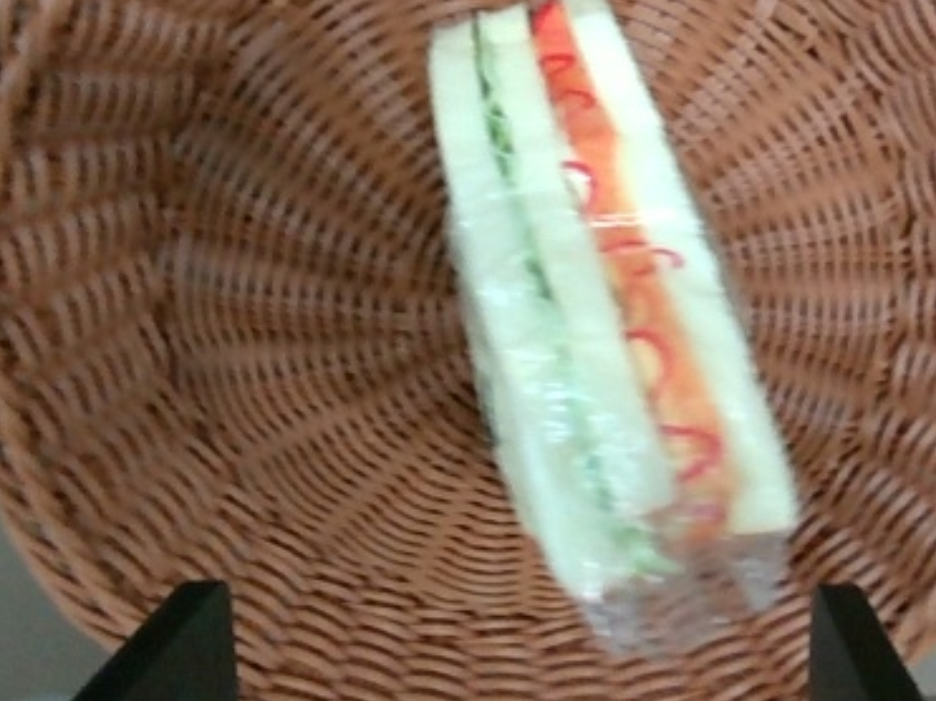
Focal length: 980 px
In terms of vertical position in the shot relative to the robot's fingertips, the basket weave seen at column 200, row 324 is further up.
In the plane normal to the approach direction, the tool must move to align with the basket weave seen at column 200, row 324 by 10.1 cm left and 2.2 cm up.
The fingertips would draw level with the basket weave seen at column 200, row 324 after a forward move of 12.0 cm.
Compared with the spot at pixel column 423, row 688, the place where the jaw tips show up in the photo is higher.
